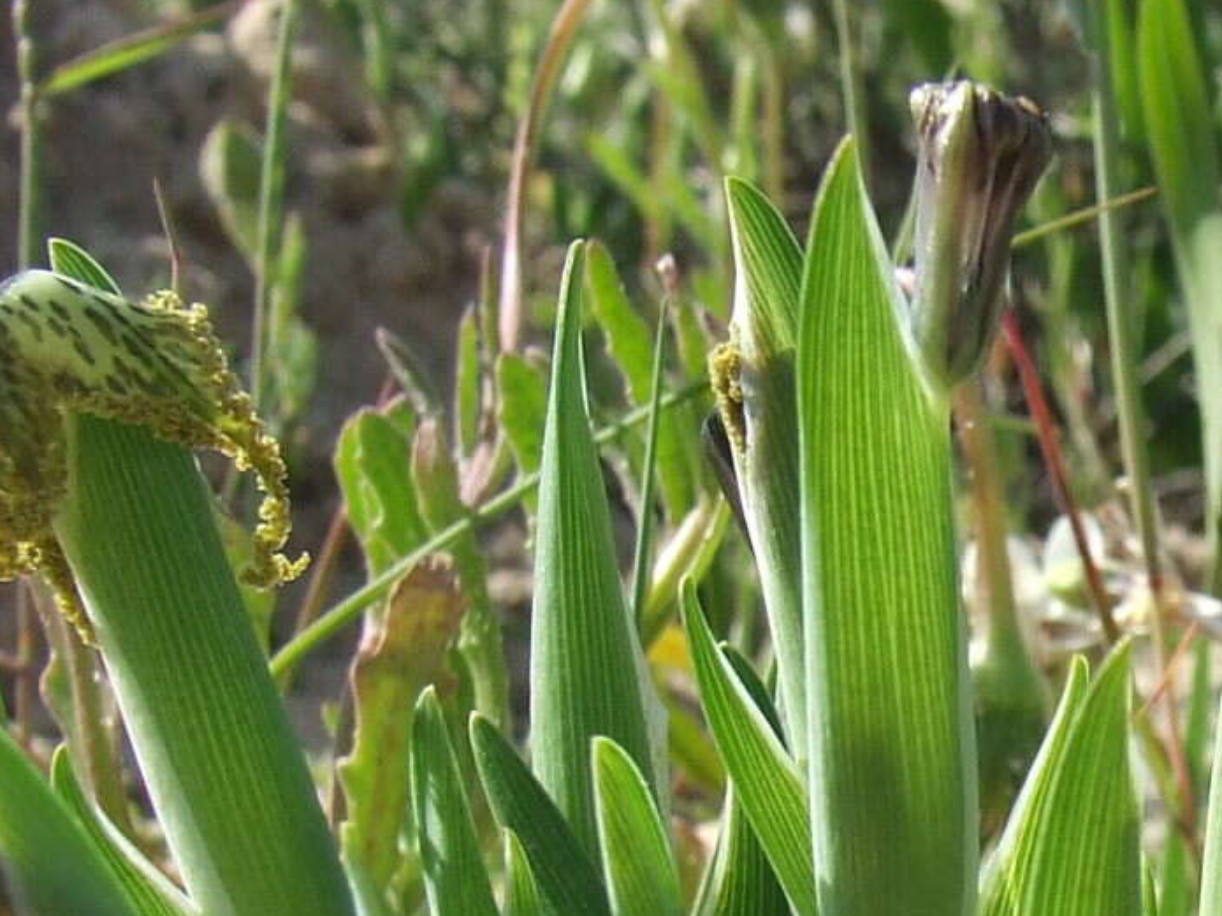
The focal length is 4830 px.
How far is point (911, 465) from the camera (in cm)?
33.7
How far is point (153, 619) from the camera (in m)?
0.332
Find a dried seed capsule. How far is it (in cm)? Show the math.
Location: (966, 215)
Endpoints: (946, 389), (983, 87)
Apparent size = √((983 - 946)² + (389 - 87)²) = 304 px
True size ≈ 2.2 cm
Distance from the camera = focal length × true size / apparent size = 4830 × 2.2 / 304 = 35.0 cm
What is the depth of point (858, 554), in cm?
33.8
